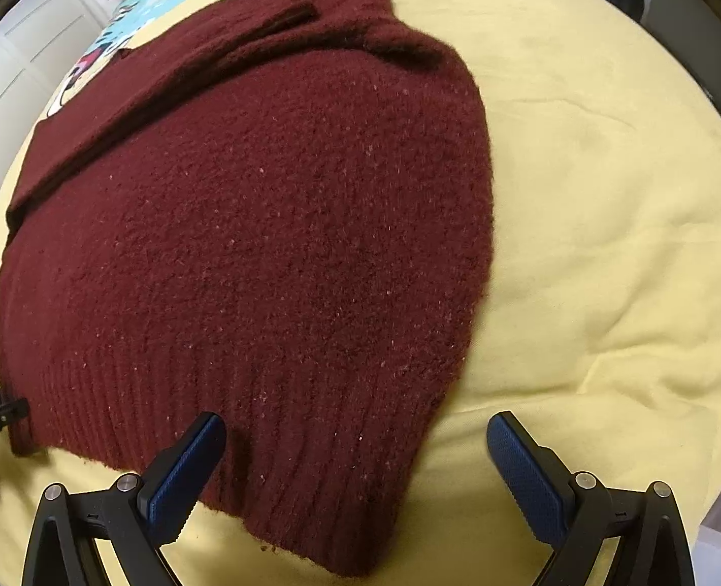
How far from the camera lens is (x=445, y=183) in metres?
0.116

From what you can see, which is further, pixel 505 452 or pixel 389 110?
pixel 389 110

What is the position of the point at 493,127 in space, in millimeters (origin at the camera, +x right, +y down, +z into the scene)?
(64, -81, 127)

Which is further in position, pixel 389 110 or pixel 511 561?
pixel 389 110

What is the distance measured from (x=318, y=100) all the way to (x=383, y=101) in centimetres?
3.2

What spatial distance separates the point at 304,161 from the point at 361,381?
0.297 ft

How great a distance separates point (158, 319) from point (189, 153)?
90 mm

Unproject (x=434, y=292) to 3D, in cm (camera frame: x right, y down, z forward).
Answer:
(2.6, 0.0, 10.7)

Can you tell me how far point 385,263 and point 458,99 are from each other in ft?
0.304

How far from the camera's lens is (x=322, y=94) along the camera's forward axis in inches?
5.25

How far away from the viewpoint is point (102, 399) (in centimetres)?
11.4

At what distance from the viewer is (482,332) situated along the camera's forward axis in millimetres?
108

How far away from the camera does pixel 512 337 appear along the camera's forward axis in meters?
0.105

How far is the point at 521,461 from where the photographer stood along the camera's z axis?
0.241ft

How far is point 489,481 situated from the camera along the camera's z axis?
0.296ft

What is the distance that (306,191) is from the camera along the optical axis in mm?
119

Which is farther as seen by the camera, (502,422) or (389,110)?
(389,110)

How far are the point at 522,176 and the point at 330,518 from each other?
6.21 inches

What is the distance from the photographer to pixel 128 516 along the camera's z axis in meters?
0.043

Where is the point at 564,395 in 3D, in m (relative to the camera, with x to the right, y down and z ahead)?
(0.079, 0.038, 0.097)

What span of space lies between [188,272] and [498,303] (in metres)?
0.126
